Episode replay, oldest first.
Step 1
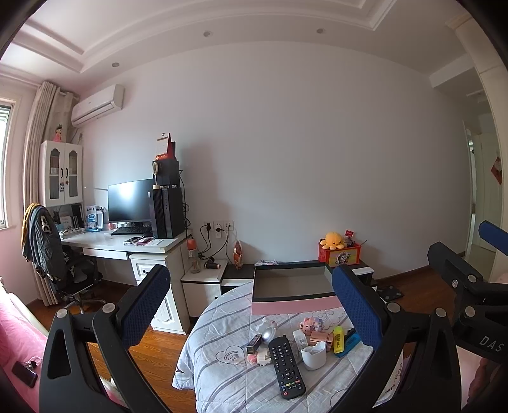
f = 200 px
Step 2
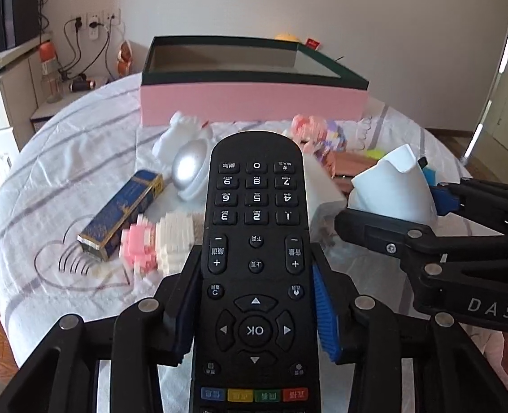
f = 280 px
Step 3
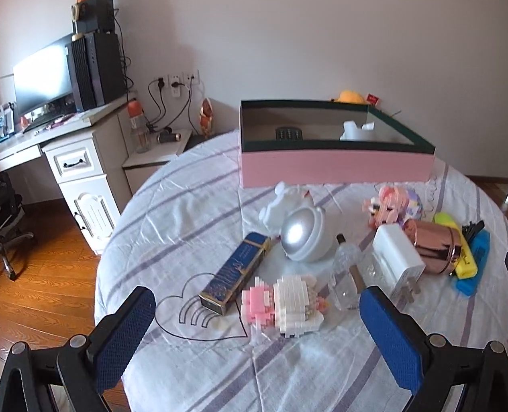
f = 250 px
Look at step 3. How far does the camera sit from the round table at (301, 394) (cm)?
11 centimetres.
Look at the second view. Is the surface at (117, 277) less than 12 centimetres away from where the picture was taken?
No.
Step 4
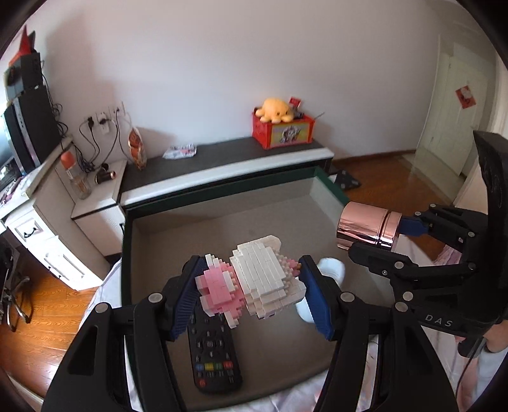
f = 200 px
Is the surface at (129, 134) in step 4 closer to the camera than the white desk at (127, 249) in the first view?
Yes.
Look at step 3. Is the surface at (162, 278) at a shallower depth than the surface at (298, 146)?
Yes.
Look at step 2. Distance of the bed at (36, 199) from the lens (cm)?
17 centimetres.
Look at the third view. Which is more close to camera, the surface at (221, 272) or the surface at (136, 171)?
The surface at (221, 272).
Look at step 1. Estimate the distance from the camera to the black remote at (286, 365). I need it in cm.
28 centimetres.
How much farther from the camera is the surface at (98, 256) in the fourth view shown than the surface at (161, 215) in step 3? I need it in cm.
59 centimetres.
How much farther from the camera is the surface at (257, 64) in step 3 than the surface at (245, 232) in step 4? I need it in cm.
92 centimetres.
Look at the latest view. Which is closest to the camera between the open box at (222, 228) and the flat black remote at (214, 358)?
The flat black remote.
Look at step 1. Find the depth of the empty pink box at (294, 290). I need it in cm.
62 centimetres.
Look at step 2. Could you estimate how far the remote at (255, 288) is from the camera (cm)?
10 centimetres.
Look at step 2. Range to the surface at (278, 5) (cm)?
116 centimetres.
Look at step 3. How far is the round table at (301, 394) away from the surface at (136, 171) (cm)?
116 centimetres.
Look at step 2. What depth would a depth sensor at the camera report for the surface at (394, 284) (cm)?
16 centimetres.
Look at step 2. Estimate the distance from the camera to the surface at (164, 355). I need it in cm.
7 centimetres.
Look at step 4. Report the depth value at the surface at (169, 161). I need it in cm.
99 centimetres.
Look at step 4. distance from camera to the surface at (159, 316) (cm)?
7 centimetres.
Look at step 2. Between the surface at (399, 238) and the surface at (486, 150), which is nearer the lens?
The surface at (399, 238).
